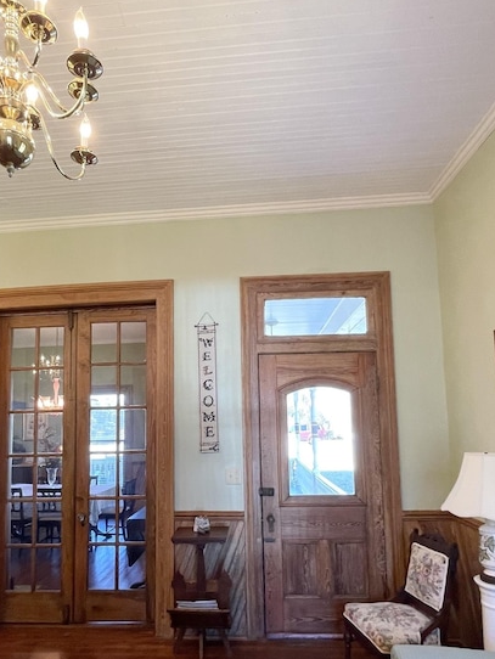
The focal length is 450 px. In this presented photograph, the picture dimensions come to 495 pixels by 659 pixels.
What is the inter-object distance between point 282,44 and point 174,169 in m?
1.14

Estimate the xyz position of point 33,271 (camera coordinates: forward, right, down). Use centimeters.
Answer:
(366, -177, -45)

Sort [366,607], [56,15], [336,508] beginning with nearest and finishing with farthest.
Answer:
[56,15], [366,607], [336,508]

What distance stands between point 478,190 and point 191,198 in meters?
1.94

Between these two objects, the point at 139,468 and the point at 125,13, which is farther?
the point at 139,468

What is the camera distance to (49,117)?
256 cm

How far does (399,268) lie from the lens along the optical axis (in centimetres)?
357

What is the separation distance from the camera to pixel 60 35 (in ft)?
6.86

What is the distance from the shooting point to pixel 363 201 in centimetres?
364

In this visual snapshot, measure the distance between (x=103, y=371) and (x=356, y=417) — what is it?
6.73 ft

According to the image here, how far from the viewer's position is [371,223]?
3651 mm

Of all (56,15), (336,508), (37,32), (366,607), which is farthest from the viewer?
(336,508)

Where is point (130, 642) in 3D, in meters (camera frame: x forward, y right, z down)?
(2.93, -0.85, 2.29)

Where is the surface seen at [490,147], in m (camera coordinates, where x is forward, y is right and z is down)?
(2.84, 1.41, -1.03)

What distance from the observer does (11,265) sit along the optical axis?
3.68m

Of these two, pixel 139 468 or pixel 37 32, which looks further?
pixel 139 468

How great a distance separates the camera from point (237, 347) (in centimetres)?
346

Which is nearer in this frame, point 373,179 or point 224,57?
point 224,57

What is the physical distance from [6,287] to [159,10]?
2472 mm

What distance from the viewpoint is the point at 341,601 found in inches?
120

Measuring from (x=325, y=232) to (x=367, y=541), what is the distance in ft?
7.76

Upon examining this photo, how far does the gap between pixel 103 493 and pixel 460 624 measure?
273 cm

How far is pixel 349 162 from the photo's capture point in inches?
125
